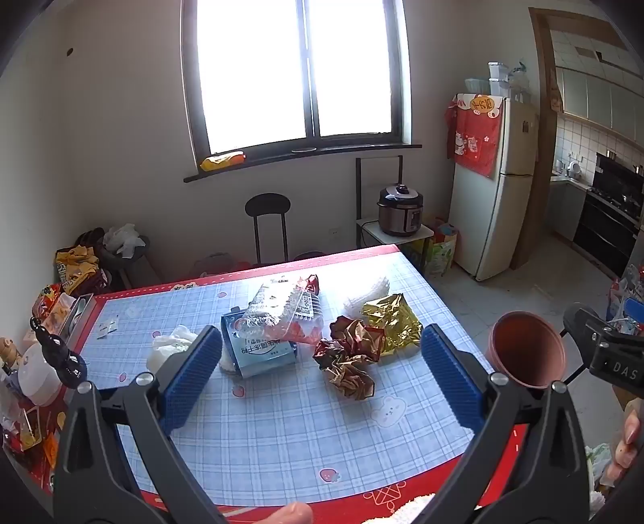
Depth reading at the spot at (496, 284) in m? Tell me briefly.
=> About 1.62 m.
Depth reading at the smooth plaid-printed tabletop at (282, 423) in m? Tell me briefly.
=> About 0.35 m.
Depth reading at the glossy crinkled gold foil bag at (393, 323) in m? Tell me briefly.
=> About 0.49 m.
Depth reading at the spot at (373, 266) in m? Tell me briefly.
=> About 0.72 m.
Depth reading at the spot at (341, 166) in m? Tell me briefly.
=> About 1.48 m.
Depth reading at the spot at (376, 71) in m? Tell me briefly.
=> About 1.35 m.
